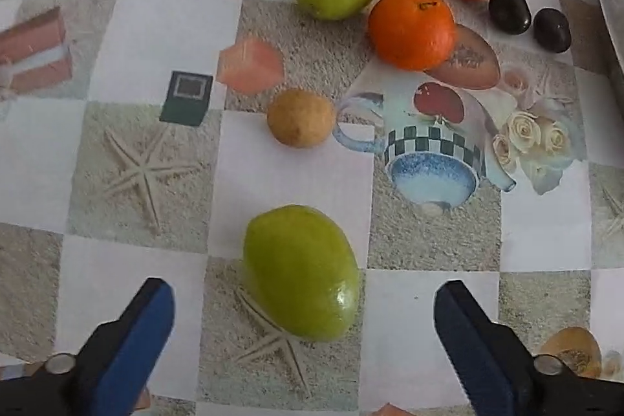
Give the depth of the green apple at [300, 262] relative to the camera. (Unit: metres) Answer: 0.126 m
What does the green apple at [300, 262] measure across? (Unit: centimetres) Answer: 3.9 cm
